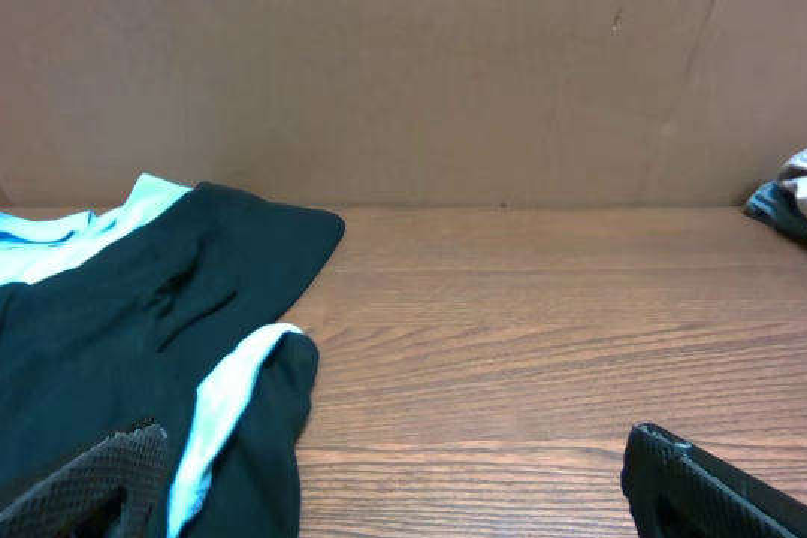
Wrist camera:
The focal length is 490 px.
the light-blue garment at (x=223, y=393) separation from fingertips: 23.9 cm
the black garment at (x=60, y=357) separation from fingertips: 30.8 cm
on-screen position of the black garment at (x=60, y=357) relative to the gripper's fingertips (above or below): above
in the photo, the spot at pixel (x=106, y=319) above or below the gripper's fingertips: above
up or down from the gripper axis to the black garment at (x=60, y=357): down
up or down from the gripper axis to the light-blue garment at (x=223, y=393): down
